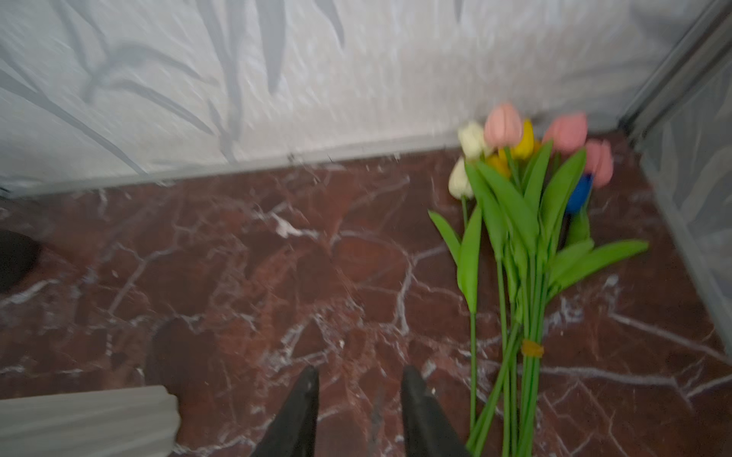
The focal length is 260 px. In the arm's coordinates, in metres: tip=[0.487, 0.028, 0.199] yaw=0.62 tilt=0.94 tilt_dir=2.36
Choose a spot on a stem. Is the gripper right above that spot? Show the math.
Stem: at (474, 360)
Spot straight below the gripper: (397, 368)
Offset right in the picture ≈ 0.076 m
Offset up in the picture ≈ 0.006 m
Picture right, in the arm's axes = (cos(yaw), sin(yaw)) = (cos(0.62), sin(0.62)) = (0.814, 0.581)
Picture up, in the arm's axes = (-sin(yaw), cos(yaw)) = (-0.581, 0.814)
Move = offset right * picture right + offset up * picture up = 0.076 * (0.814, 0.581) + 0.006 * (-0.581, 0.814) = (0.058, 0.049) m
Target = tip + move = (0.487, 0.028) + (0.058, 0.049) = (0.545, 0.077) m
Length of the move = sqrt(0.058^2 + 0.049^2) = 0.076 m
Lined up (within 0.02 m)? 0.076 >= 0.02, so no
